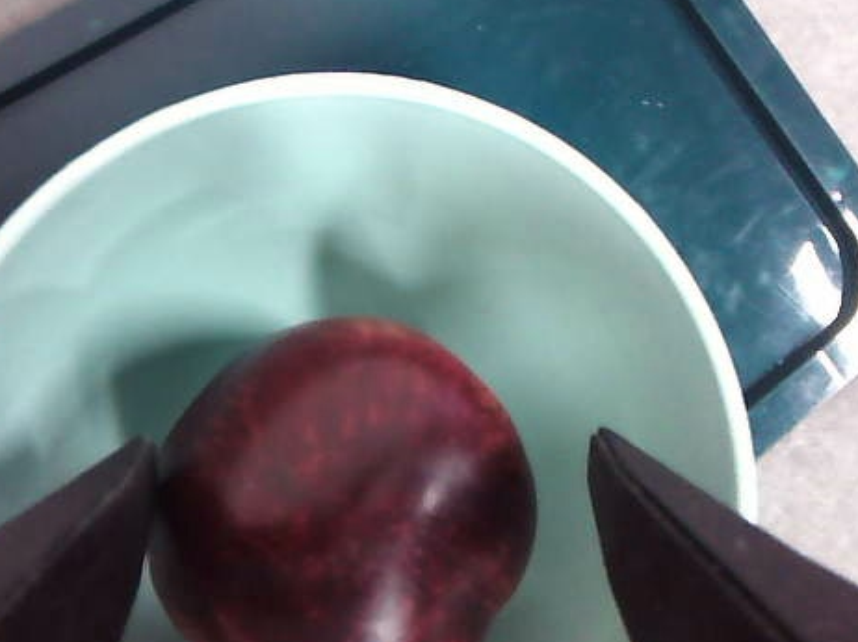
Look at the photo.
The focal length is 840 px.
Quick one: lateral offset from the jaws to the pale green bowl @ (565, 238)? [cm] Roughly is fine. Return JSON. Positive means left.
Answer:
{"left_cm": -3}
Relative move from jaws to the dark tray @ (662, 12)? [cm] Roughly is fine. Return JSON. Use signs: + is left and down and forward.
Answer:
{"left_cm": -7, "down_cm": -5, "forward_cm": 11}
How far ahead, along the approach direction, is the pale green bowl @ (565, 238) from the gripper fingers? [cm] Roughly is fine. Return JSON.
Answer:
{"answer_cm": 3}
How far is the plum @ (344, 507) from the end effector fingertips? [cm] Roughly is fine. Return JSON.
Answer:
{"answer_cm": 2}
